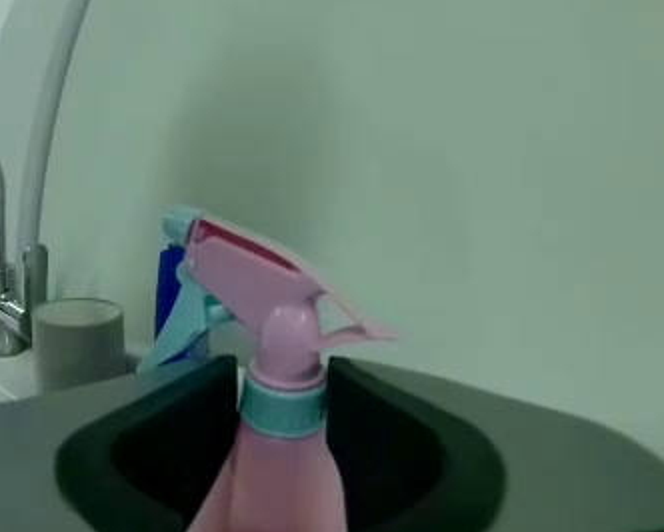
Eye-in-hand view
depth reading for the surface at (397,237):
15.3 inches
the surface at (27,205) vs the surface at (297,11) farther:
The surface at (27,205)
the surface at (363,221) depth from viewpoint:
15.4 inches
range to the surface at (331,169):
15.2 inches
